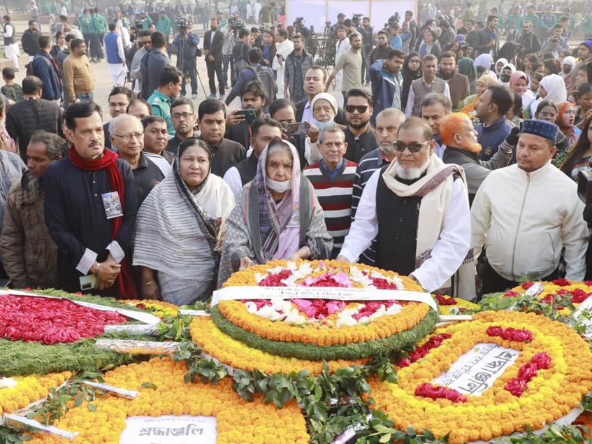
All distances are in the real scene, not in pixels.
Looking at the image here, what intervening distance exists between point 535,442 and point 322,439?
0.86 metres

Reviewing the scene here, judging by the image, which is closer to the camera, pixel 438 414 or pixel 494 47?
pixel 438 414

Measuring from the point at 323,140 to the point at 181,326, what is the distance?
2217 mm

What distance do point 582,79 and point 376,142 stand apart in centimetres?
533

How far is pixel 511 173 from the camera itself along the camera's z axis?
444 centimetres

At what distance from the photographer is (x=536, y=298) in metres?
3.69

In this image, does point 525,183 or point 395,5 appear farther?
point 395,5

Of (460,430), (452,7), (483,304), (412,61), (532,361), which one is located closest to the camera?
(460,430)

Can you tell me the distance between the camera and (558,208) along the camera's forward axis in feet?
13.8

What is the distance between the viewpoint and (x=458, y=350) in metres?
3.28

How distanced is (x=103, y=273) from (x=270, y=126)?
1.87 m

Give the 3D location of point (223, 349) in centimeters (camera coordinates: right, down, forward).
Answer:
(-35, 62, 315)

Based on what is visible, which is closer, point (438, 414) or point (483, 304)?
point (438, 414)

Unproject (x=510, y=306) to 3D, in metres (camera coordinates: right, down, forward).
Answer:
(1.22, 0.48, 3.71)

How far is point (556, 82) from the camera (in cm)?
991

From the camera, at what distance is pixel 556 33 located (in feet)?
61.5

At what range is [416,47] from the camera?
18.3 meters

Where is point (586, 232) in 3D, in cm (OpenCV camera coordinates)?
(189, 7, 425)

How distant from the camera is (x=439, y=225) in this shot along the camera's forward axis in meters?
4.19

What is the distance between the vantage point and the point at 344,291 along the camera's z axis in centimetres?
355

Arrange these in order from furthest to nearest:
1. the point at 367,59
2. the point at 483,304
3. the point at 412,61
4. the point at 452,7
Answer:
the point at 452,7, the point at 367,59, the point at 412,61, the point at 483,304

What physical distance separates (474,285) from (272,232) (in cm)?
150

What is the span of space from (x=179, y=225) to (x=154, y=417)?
1.82 meters
